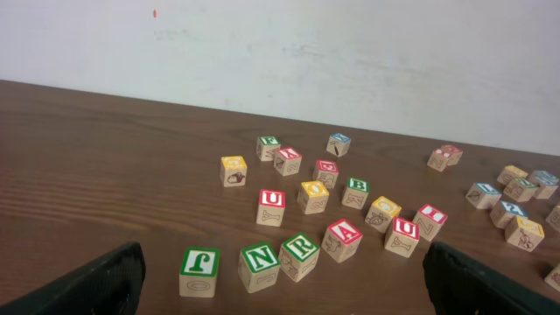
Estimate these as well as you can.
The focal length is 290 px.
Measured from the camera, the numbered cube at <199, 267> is 24.1 centimeters away.
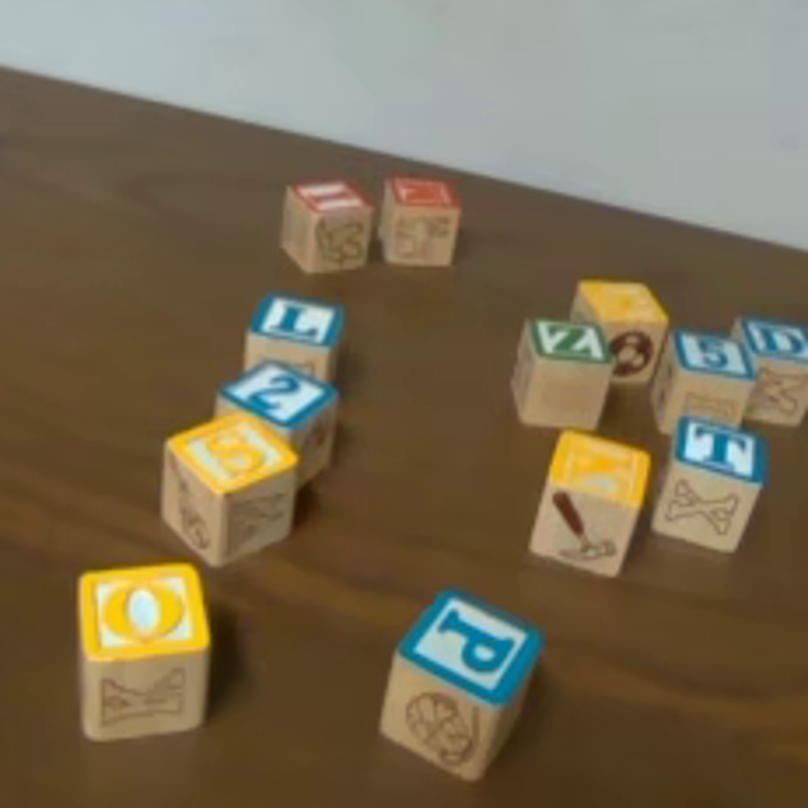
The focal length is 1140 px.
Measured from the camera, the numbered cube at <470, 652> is 28.3 centimeters away.
